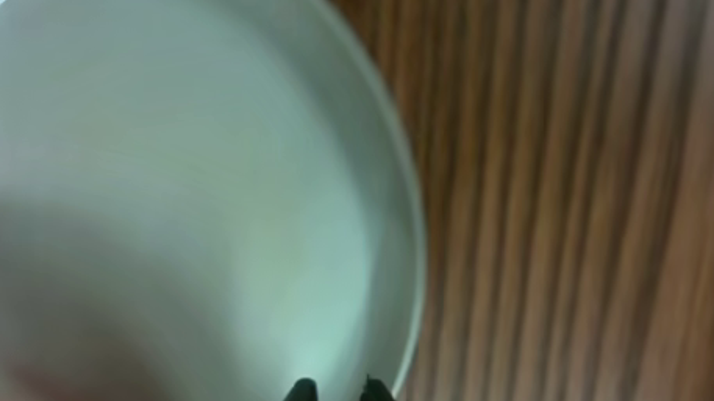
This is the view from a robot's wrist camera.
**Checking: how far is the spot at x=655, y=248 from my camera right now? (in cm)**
Approximately 13.5 centimeters

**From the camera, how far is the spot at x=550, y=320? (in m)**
Approximately 0.142 meters

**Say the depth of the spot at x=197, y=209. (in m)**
Approximately 0.147 meters

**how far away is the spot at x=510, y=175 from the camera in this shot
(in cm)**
Approximately 14.0 centimeters

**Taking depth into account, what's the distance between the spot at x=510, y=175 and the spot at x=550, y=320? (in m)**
Approximately 0.042 meters

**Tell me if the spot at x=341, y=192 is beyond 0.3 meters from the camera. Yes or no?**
No

